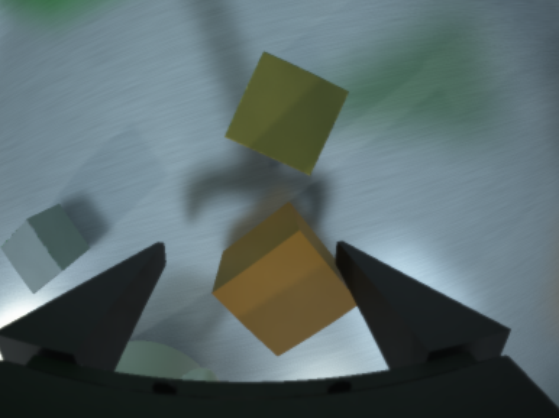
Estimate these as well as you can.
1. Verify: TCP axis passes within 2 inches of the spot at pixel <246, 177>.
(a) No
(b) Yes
(b) Yes
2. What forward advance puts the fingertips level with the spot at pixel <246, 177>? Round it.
1 inch
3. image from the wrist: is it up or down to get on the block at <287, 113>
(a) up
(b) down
(a) up
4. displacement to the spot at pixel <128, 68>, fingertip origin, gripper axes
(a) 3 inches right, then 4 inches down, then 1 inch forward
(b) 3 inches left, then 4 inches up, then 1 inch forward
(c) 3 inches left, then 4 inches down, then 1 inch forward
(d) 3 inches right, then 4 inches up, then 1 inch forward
(b) 3 inches left, then 4 inches up, then 1 inch forward
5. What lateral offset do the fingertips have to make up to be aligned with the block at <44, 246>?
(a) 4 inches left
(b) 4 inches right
(a) 4 inches left
